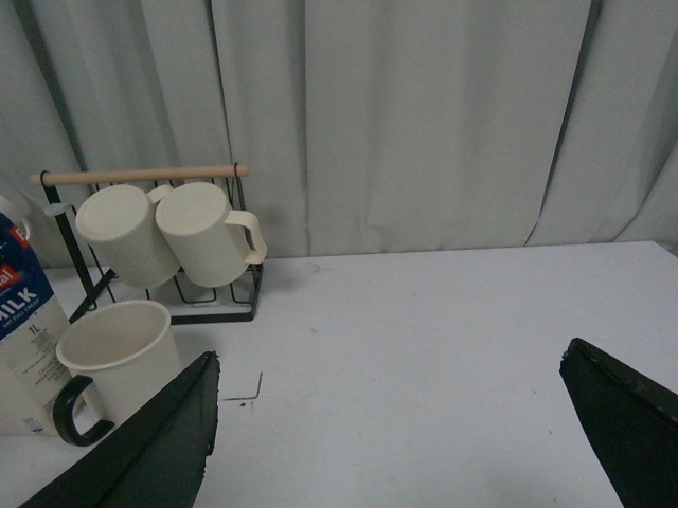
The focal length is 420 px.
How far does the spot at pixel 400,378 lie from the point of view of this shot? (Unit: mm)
About 440 millimeters.
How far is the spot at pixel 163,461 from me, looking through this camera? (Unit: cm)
About 7.4 centimeters.
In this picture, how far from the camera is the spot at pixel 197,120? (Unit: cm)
About 50.7 centimeters.
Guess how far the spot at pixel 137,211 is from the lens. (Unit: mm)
About 428 millimeters.
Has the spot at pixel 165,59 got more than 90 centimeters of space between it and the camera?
Nope.
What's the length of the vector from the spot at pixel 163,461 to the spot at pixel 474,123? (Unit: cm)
About 53.8 centimeters.
